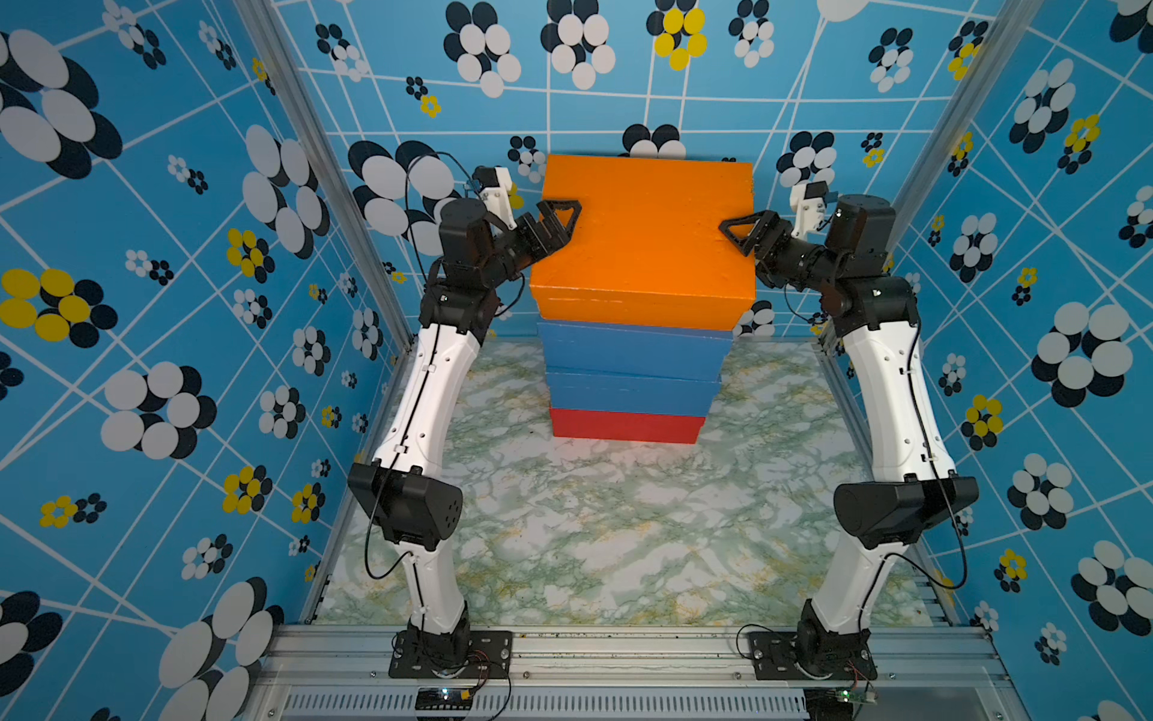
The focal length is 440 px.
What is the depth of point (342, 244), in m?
0.974
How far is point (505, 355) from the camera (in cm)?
119.6
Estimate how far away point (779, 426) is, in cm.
105.0
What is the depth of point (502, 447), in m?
1.020
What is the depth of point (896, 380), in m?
0.492
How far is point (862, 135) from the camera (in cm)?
85.9
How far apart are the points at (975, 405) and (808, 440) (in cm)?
30.9
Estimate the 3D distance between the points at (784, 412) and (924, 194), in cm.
53.4
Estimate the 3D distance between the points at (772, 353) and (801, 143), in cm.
52.1
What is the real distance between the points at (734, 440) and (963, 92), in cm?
76.2
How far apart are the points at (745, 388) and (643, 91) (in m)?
0.699
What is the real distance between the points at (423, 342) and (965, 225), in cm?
97.2
